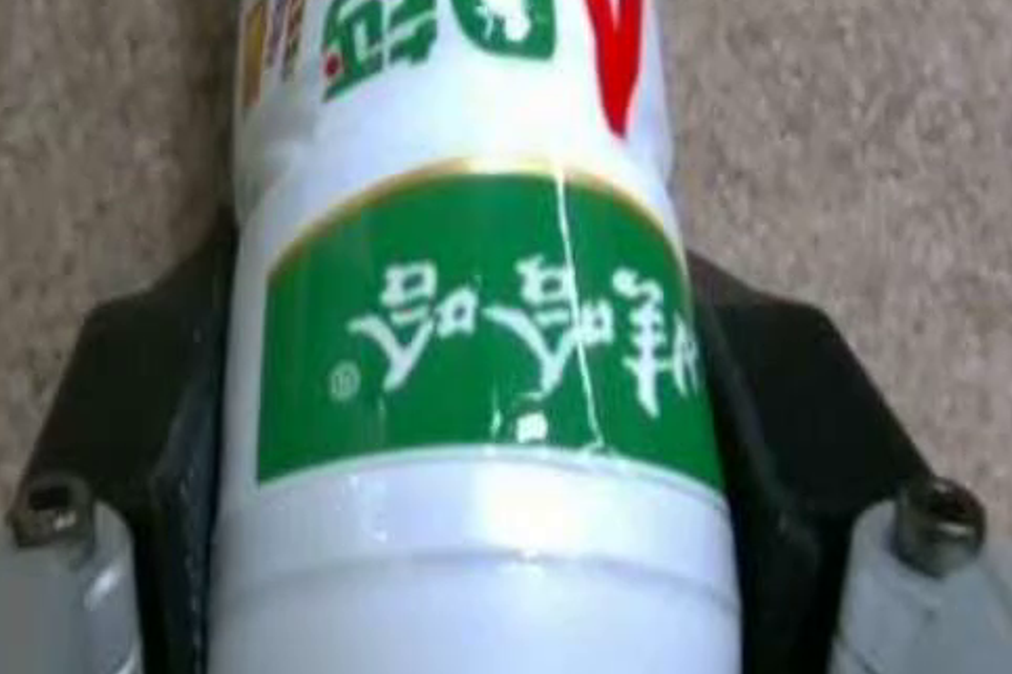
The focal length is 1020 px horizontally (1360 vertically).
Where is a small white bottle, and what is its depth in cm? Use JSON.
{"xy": [456, 263], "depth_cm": 8.8}
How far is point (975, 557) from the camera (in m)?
0.076
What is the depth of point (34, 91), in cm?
13.8
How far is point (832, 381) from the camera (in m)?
0.097
